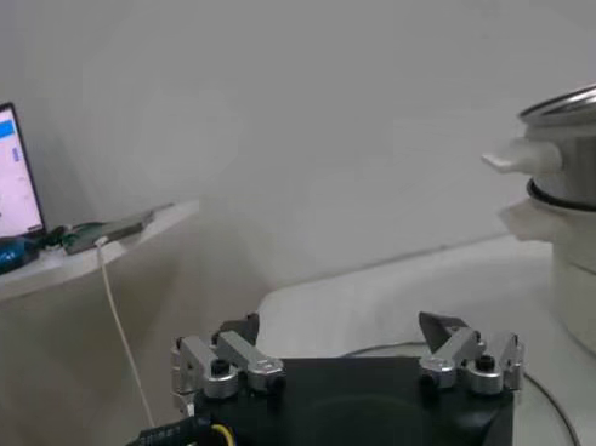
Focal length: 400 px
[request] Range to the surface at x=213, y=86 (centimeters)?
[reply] 71
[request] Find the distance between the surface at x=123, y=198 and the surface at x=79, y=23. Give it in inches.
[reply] 13
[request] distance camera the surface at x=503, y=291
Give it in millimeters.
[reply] 494
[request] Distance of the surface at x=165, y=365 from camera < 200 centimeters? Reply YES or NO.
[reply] YES
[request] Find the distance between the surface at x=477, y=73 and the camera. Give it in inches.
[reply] 24
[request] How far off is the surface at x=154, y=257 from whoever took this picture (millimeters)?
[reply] 824
